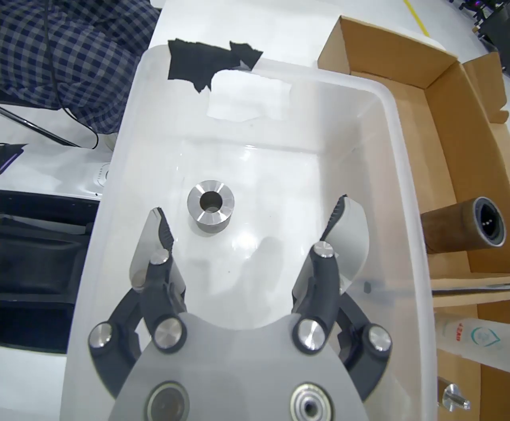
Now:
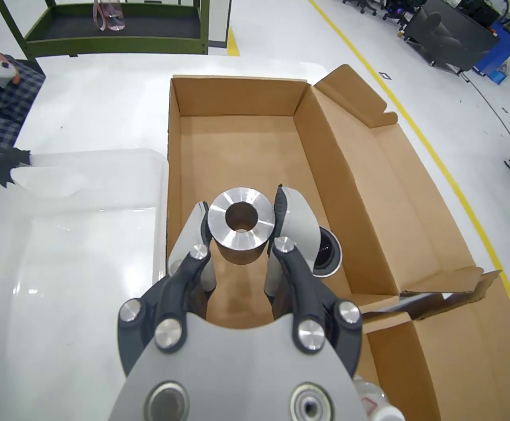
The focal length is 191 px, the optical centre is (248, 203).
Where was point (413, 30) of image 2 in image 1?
[490, 28]
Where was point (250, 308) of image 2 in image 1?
hidden
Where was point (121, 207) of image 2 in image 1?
[274, 145]
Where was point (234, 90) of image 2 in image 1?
[389, 47]
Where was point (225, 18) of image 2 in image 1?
out of view
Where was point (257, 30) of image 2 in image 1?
out of view
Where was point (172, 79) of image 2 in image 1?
[340, 20]
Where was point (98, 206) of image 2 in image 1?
[255, 140]
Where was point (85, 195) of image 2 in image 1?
[258, 124]
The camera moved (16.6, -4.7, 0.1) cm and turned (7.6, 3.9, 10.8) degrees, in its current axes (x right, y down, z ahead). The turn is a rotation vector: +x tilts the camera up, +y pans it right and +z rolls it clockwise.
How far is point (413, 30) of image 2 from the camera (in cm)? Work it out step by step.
Match in image 1: (490, 28)
Lens distortion: too large to triangulate
Depth by eye ≈ 229.9 cm
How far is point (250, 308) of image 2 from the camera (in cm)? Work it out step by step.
Match in image 1: hidden, so can't triangulate
Depth by eye ≈ 21.2 cm
